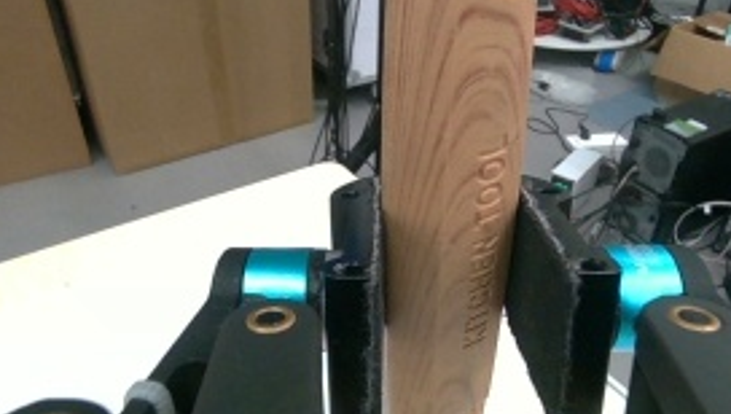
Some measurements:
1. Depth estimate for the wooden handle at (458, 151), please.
Depth: 85 millimetres.
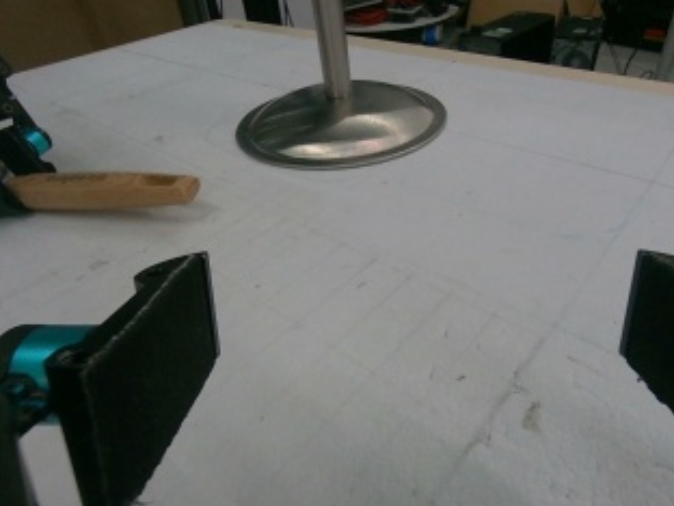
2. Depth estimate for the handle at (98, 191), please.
Depth: 256 millimetres.
